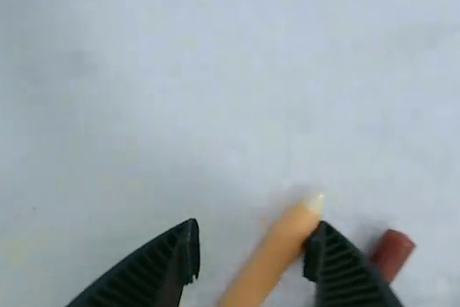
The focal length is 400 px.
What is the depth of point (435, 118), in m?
0.12
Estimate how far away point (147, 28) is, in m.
0.13
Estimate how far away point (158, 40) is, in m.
0.13
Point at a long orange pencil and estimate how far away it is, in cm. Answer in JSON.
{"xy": [251, 288], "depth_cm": 14.0}
